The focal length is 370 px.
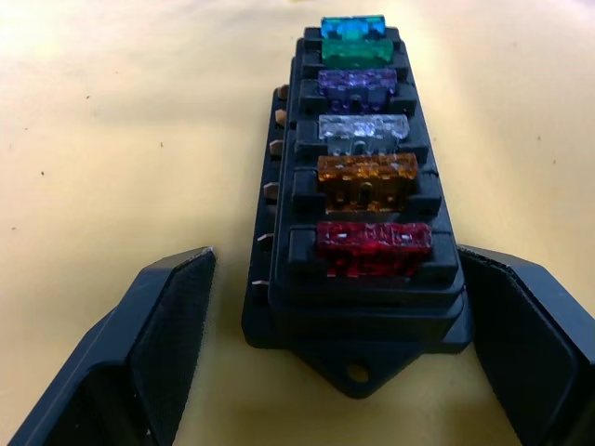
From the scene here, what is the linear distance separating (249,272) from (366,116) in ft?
0.169

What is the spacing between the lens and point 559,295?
0.067 metres

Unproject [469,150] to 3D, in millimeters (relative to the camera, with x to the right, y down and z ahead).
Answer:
(59, -24, 125)

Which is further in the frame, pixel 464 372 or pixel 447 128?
pixel 447 128

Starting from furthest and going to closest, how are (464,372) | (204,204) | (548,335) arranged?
1. (204,204)
2. (464,372)
3. (548,335)

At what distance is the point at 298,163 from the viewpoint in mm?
96

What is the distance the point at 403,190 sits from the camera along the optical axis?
0.085 m

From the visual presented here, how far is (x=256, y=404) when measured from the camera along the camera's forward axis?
3.13 inches

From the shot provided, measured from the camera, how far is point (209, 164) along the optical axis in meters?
0.124

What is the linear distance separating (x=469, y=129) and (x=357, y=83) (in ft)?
0.170

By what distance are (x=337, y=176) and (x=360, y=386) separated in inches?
1.78

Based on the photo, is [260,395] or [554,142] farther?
[554,142]

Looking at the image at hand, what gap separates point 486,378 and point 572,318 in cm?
2.9

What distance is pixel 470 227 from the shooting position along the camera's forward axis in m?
0.107

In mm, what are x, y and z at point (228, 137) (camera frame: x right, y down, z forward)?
(-24, -30, 132)

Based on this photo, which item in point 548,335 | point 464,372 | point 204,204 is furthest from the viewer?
point 204,204

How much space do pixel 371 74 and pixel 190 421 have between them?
10.0 centimetres

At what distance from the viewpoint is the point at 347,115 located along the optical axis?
10.7 centimetres

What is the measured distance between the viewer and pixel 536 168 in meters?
0.119

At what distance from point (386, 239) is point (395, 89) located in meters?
0.056

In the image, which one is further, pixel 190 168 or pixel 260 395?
pixel 190 168

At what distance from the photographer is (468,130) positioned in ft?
0.429

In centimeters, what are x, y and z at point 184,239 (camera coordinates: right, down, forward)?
(-3.2, 0.5, 10.6)
